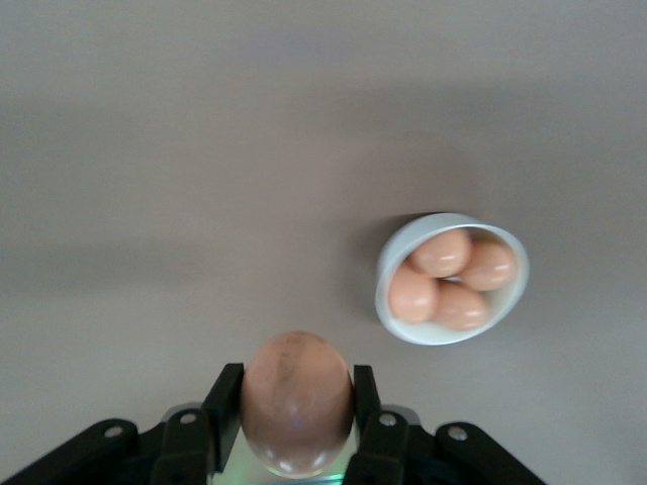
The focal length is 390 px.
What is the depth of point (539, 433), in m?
0.485
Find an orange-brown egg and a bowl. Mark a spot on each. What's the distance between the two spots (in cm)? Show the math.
Orange-brown egg: at (490, 267), depth ~ 29.8 cm
Bowl: at (421, 229), depth ~ 29.3 cm
Offset across the image ~ 6.2 cm
Depth offset = 29.8 - 29.3 = 0.5 cm
Straight-line distance = sqrt(offset across the image**2 + depth offset**2) = sqrt(6.2**2 + 0.5**2) = 6.2 cm
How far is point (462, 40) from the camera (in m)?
0.262
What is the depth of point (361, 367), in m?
0.151
